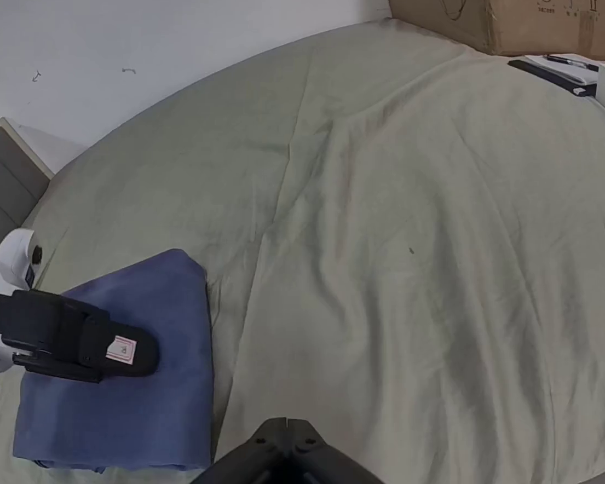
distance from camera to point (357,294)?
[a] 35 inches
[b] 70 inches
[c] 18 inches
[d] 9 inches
[d]
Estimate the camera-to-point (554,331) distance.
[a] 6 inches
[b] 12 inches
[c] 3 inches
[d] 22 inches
[a]
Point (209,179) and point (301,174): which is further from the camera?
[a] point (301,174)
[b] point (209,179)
[b]
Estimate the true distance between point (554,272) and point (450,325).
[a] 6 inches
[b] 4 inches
[b]
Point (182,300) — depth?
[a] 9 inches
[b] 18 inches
[a]
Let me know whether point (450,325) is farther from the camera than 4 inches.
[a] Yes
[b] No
[a]
